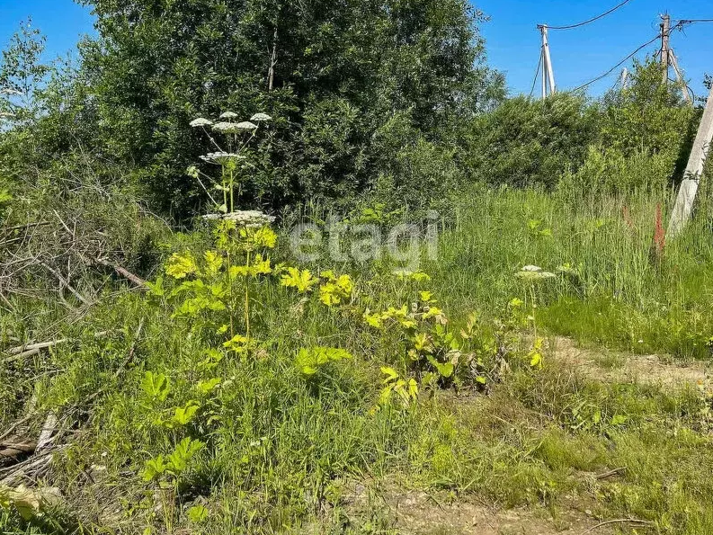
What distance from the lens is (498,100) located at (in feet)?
48.5

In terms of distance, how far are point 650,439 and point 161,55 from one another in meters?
5.54

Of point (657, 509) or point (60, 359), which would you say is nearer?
point (657, 509)

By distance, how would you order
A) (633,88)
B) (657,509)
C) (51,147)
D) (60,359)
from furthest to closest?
(633,88)
(51,147)
(60,359)
(657,509)

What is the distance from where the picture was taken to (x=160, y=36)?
557cm

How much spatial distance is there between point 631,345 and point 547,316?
762 millimetres

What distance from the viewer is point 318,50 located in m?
5.93

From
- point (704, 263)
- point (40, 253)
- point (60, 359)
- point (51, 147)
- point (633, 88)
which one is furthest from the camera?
point (633, 88)

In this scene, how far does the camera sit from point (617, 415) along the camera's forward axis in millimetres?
3063

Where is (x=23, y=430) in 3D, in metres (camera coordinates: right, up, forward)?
(-1.79, -0.87, 3.03)

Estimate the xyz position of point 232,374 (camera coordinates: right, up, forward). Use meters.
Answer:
(-0.69, -0.59, 3.09)

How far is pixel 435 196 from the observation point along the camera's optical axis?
7245 mm

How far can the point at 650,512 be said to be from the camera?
2.33 m

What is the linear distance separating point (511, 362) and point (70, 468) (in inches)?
101

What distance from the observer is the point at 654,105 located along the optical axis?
10.8m

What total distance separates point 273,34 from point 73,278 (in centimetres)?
319

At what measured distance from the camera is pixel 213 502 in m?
2.48

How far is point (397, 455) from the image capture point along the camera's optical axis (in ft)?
9.02

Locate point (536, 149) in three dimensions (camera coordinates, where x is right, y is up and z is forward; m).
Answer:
(4.27, 2.80, 12.87)

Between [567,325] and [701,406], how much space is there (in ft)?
5.22

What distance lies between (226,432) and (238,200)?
3.94 meters

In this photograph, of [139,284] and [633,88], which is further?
[633,88]

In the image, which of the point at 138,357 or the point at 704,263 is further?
the point at 704,263
